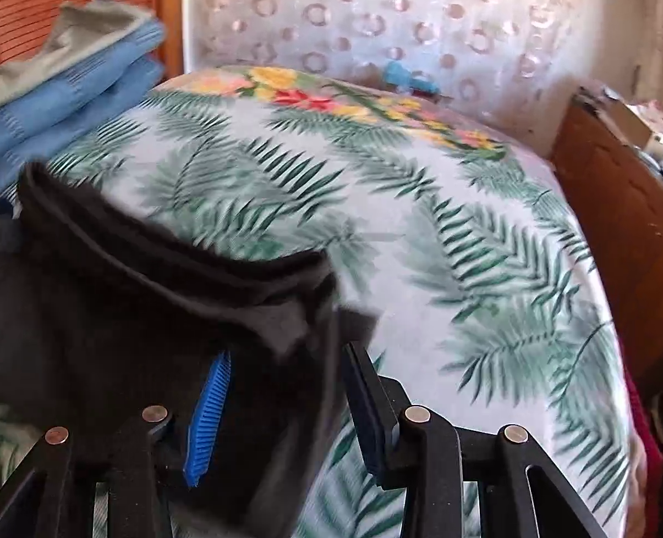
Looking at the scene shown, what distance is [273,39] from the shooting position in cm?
171.9

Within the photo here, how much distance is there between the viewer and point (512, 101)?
1.623m

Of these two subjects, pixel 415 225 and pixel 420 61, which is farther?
pixel 420 61

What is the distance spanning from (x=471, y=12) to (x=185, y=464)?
209.3 centimetres

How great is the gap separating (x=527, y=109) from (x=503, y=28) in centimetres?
49.3

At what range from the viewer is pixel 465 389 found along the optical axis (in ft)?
0.533

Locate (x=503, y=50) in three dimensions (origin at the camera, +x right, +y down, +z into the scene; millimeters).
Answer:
(992, -1178, 1449)

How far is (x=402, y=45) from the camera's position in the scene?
5.326 feet

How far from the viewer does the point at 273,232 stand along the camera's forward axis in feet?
0.717

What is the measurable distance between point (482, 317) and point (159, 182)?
251mm

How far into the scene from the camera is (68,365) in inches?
4.88

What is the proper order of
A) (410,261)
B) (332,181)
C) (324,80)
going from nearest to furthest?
(410,261) < (332,181) < (324,80)

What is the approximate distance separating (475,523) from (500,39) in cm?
207.1

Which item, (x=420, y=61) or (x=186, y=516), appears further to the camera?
(x=420, y=61)

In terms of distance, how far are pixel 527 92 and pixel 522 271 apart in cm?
193.8

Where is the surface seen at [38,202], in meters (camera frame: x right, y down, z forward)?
(-0.173, -0.041, 0.148)

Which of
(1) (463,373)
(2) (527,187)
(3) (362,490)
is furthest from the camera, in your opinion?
(2) (527,187)

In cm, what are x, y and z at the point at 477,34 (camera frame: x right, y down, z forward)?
(84.9, -126.0, 144.1)

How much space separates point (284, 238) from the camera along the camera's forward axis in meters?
0.216

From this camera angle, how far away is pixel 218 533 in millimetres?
101

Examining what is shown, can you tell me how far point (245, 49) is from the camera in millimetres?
1791

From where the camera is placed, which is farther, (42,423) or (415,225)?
(415,225)

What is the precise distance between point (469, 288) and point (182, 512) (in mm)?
201
